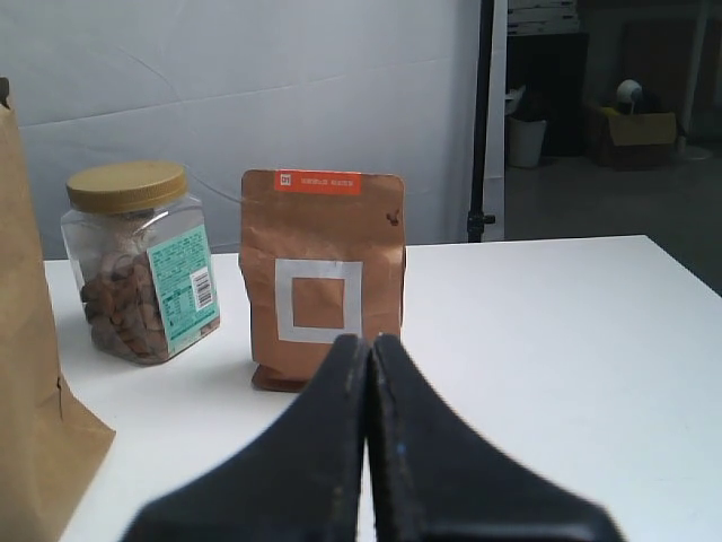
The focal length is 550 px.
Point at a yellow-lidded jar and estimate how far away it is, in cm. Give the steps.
Location: (133, 228)
Opposite edges: (122, 163), (158, 362)
Size in the image = sqrt((158 - 122)^2 + (362 - 163)^2) = 202 px
Real size: about 18.6 cm
Depth = focal length * real size / size in the image = 550 * 18.6 / 202 = 50.6 cm
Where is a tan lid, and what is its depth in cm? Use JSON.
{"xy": [129, 186], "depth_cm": 46.3}
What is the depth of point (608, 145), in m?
3.56
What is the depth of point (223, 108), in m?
0.93
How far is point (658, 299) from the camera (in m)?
0.59
